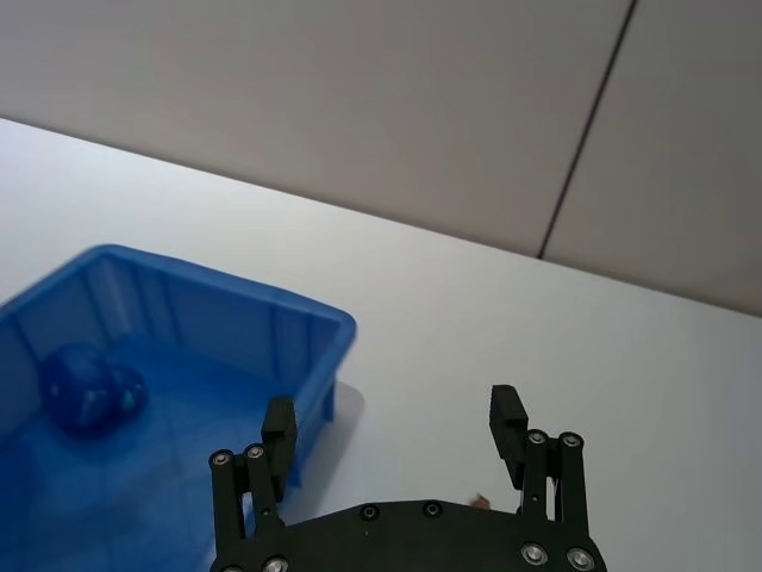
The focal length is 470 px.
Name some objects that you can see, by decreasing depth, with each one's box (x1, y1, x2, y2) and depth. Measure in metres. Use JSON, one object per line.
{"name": "blue plastic bin", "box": [0, 245, 356, 572], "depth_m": 0.314}
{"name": "blue round toy", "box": [39, 343, 146, 433], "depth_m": 0.253}

